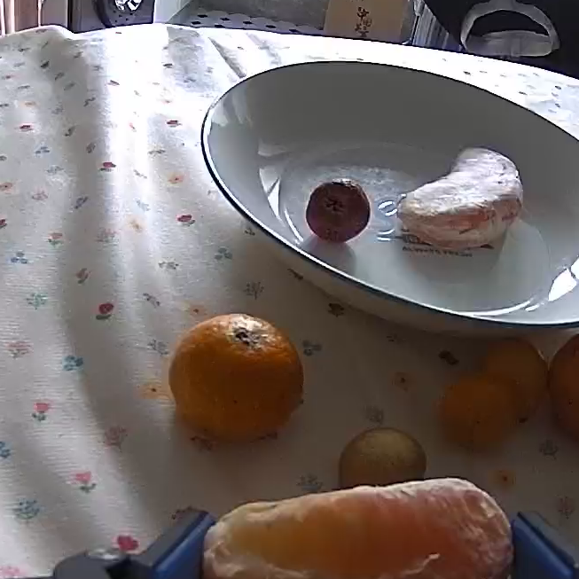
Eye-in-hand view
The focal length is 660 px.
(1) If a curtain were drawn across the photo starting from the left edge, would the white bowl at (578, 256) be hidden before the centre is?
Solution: no
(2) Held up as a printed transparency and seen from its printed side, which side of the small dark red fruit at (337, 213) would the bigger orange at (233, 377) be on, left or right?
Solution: left
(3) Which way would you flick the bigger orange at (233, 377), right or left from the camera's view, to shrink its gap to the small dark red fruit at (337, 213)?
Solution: right
